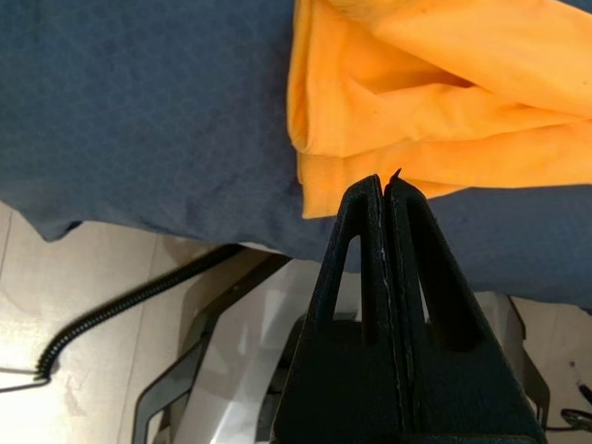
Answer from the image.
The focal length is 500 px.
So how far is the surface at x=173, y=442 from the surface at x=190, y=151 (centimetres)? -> 47.0 cm.
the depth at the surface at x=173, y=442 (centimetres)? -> 61.4 cm.
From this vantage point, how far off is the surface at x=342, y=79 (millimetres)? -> 236 mm.
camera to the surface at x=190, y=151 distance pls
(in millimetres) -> 265 mm.
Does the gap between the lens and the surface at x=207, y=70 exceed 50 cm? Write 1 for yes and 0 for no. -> 0
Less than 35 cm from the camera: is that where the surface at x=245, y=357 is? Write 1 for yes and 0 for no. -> 0
